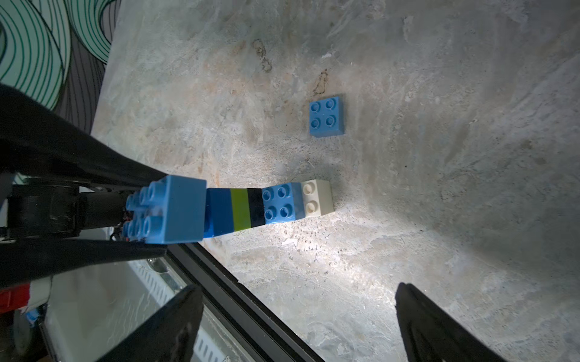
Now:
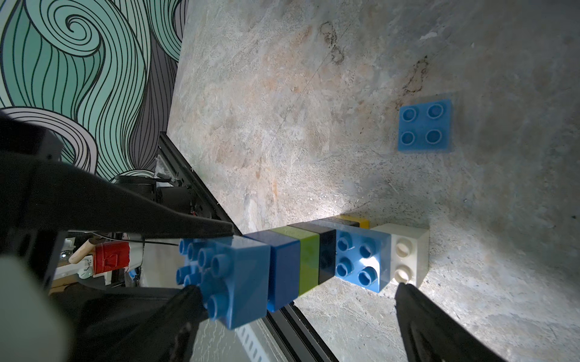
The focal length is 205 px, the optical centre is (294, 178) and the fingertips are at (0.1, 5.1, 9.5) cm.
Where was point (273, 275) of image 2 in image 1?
[211, 211]
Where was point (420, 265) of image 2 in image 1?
[324, 204]
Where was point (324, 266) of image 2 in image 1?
[256, 219]
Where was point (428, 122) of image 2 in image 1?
[326, 112]
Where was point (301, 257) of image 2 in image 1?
[233, 201]
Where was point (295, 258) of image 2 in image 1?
[227, 200]
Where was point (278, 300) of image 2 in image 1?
[215, 233]
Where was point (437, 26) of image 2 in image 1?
[331, 49]
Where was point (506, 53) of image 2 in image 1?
[368, 69]
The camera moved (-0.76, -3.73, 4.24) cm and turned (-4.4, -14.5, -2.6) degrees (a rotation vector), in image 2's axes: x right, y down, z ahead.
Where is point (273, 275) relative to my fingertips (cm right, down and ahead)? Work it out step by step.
Match in image 1: (211, 211)
Lens distortion: small
Without the rotation = (211, 211) rotated by (4.4, 14.5, 2.6) degrees = (266, 191)
Parallax in y = 191 - 275 = -84 px
Pixels from centre = 191 - 178 = 13 px
Depth = (focal length * move down - pixels from centre * move ahead) / parallax = (205 * (-3.73) - 13 * 4.24) / (-84) = (-764.65 - 55.12) / (-84) = -819.77 / (-84) = 9.8 cm
Right of the camera ≈ -1.0 cm
Down from the camera ≈ 4.3 cm
From the fingertips = (right, down, depth) - fingertips = (-1.0, 4.3, 9.8) - (0.1, 5.1, 9.5) = (-1.1, -0.8, 0.3) cm
Would closing now pinch that exact spot? maybe
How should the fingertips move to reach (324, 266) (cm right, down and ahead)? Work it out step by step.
Match in image 1: (256, 219)
Lens distortion: small
Without the rotation = (256, 219) rotated by (4.4, 14.5, 2.6) degrees = (307, 202)
Parallax in y = 202 - 266 = -64 px
Pixels from centre = 202 - 178 = 24 px
Depth = (focal length * move down - pixels from centre * move ahead) / parallax = (205 * (-3.73) - 24 * 4.24) / (-64) = (-764.65 - 101.76) / (-64) = -866.41 / (-64) = 13.5 cm
Right of the camera ≈ 2.0 cm
Down from the camera ≈ 5.4 cm
From the fingertips = (right, down, depth) - fingertips = (2.0, 5.4, 13.5) - (0.1, 5.1, 9.5) = (1.9, 0.3, 4.0) cm
Would closing now pinch that exact spot? no
